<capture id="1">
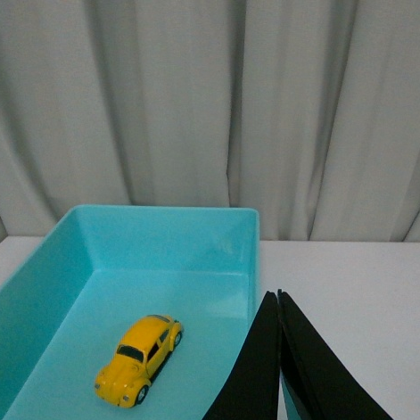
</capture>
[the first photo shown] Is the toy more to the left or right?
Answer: Left.
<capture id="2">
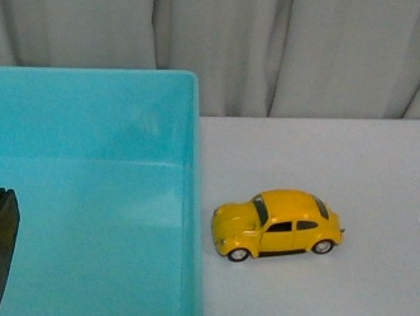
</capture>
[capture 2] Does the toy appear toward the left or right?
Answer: Right.
